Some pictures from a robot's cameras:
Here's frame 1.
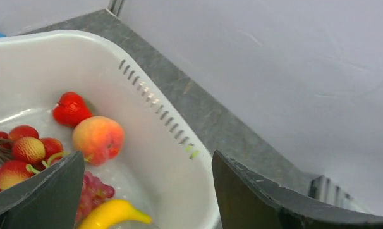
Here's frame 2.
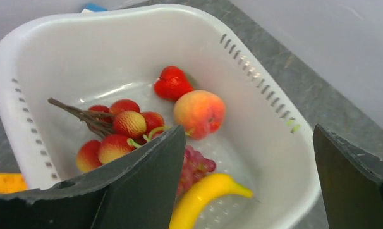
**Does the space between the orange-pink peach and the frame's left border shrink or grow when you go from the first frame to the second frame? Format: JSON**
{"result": "grow"}

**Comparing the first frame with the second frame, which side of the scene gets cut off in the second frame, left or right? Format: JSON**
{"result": "right"}

